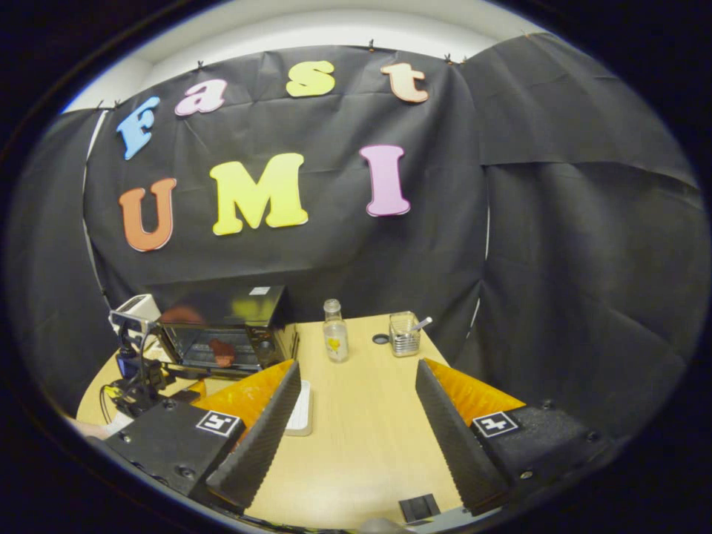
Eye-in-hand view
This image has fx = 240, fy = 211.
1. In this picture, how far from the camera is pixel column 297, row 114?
69.6 cm
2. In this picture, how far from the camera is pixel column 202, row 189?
71.0 cm
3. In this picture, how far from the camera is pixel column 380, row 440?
32.4 cm
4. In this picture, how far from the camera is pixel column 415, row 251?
88.9 cm
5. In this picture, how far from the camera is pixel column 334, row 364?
56.8 cm
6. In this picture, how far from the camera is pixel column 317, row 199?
79.9 cm
